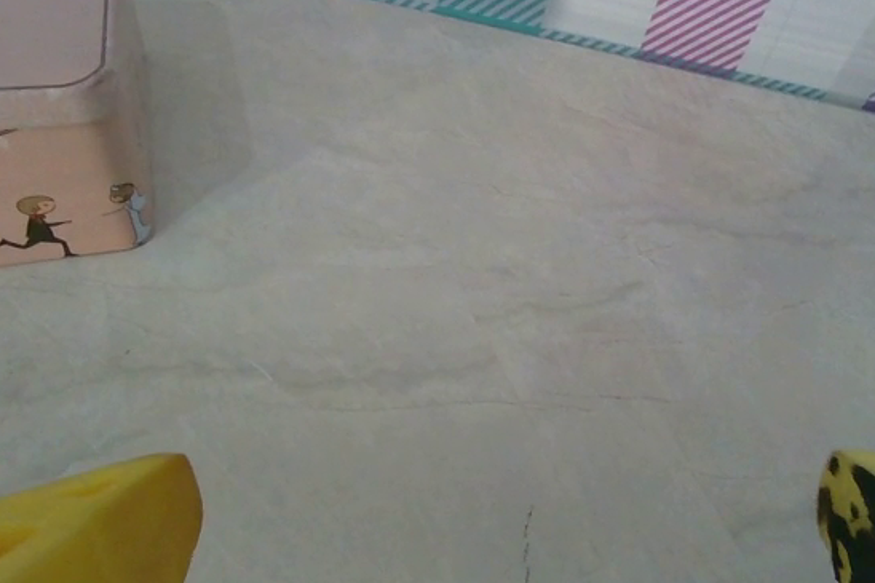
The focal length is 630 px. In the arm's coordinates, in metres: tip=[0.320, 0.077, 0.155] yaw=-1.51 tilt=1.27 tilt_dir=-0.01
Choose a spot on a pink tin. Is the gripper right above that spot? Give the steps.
Pink tin: at (59, 104)
Where the gripper would land: below the picture
Gap right in the picture: about -0.150 m
Gap up in the picture: about 0.152 m
Picture right, in the arm's axes = (cos(yaw), sin(yaw)) = (cos(-1.51), sin(-1.51)) = (0.061, -0.998)
Picture up, in the arm's axes = (-sin(yaw), cos(yaw)) = (0.998, 0.061)
Move = gap right * picture right + gap up * picture up = -0.150 * (0.061, -0.998) + 0.152 * (0.998, 0.061) = (0.143, 0.159) m
Goal = tip + move = (0.320, 0.077) + (0.143, 0.159) = (0.463, 0.236) m
Distance to move = sqrt(0.143^2 + 0.159^2) = 0.214 m
Lined up (within 0.02 m)? 0.214 >= 0.02, so no
